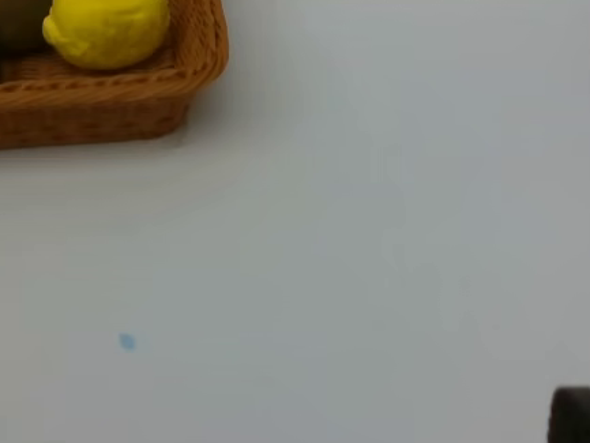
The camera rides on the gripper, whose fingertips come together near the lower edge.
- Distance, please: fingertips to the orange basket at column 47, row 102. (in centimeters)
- roughly 39.4 centimeters
